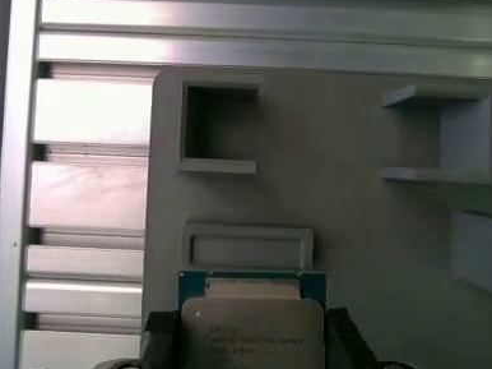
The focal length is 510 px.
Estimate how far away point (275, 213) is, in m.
0.23
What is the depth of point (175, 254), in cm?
23.2
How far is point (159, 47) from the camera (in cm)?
24.6
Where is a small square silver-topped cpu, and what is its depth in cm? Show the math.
Pixel: (253, 363)
Opposite edges: (183, 362), (324, 365)
Size in the image = √((324 - 183)² + (365 - 362)²) = 141 px
True size ≈ 4.2 cm
Depth = focal length × true size / size in the image = 510 × 4.2 / 141 = 15.2 cm
